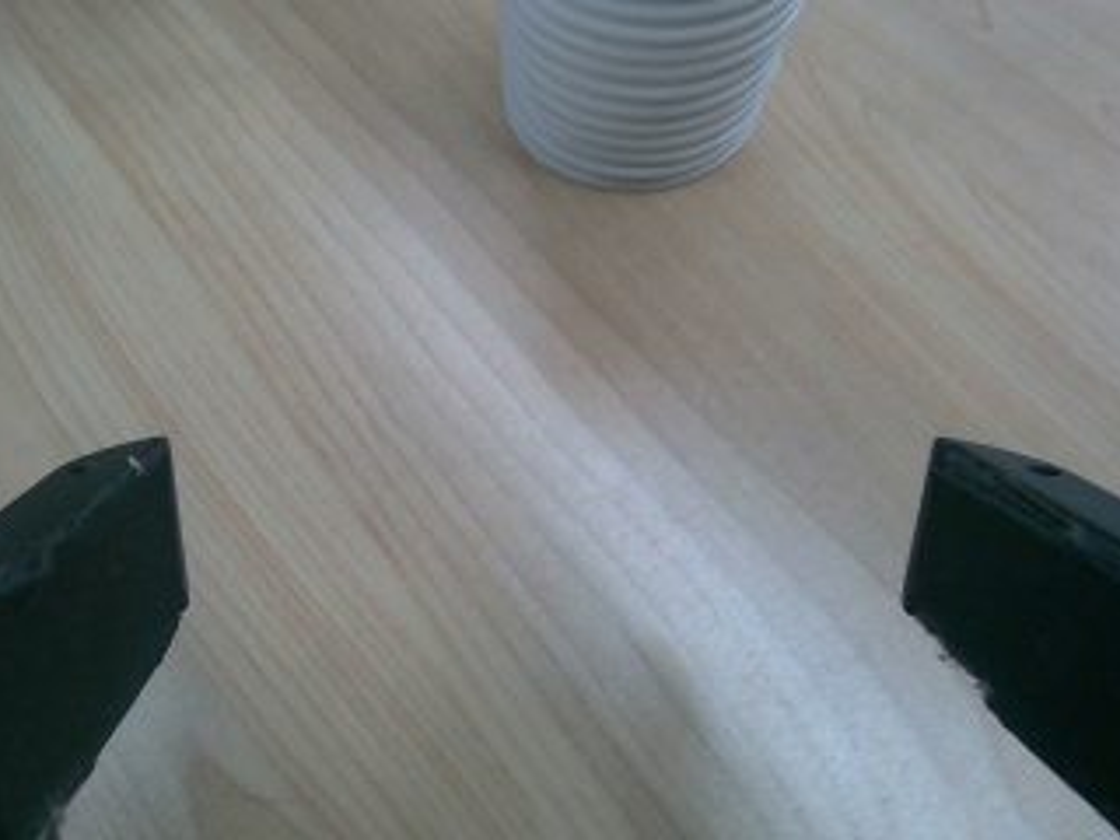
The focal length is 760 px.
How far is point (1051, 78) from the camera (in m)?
0.209
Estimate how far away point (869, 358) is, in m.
0.179
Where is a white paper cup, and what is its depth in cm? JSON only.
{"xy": [638, 78], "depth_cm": 16.8}
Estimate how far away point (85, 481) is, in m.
0.078
